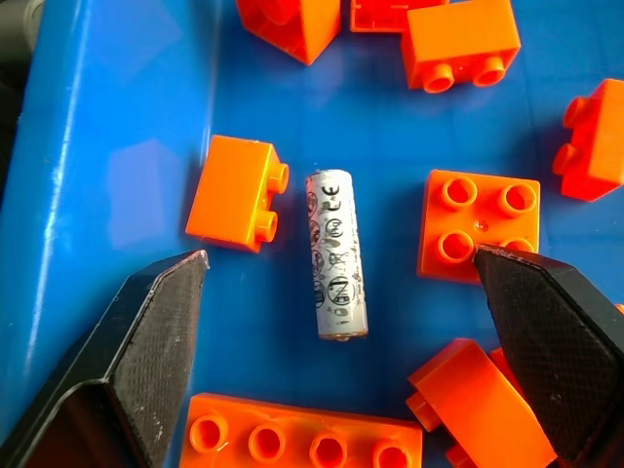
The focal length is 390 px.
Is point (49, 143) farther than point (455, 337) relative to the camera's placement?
No

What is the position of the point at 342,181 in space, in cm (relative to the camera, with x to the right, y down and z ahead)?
(1.0, -1.4, 10.5)

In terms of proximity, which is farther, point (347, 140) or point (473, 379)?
point (347, 140)

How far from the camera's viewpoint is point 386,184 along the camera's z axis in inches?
4.59

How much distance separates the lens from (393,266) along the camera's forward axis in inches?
4.34

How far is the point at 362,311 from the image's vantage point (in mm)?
98

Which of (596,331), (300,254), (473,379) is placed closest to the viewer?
(596,331)

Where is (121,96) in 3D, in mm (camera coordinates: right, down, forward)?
(-42, -31, 88)

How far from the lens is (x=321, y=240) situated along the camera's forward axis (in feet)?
0.333

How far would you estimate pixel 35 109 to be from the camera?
0.073 m

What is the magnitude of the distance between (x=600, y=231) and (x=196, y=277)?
4.22 inches

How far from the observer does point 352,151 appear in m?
0.121

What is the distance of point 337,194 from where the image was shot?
10.3 cm

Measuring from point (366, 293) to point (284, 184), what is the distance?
3.9 cm

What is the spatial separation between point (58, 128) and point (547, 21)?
14.3cm

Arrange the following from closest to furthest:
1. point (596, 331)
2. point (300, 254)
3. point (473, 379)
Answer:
1. point (596, 331)
2. point (473, 379)
3. point (300, 254)

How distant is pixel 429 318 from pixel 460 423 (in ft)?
0.090

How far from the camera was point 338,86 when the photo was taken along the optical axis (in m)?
0.127

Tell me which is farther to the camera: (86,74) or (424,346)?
(424,346)

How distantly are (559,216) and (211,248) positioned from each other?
101 mm

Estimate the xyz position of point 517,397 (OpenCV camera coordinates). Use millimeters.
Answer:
(47, 37, 86)

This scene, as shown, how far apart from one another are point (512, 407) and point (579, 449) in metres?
0.022

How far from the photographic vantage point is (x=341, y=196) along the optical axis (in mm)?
103
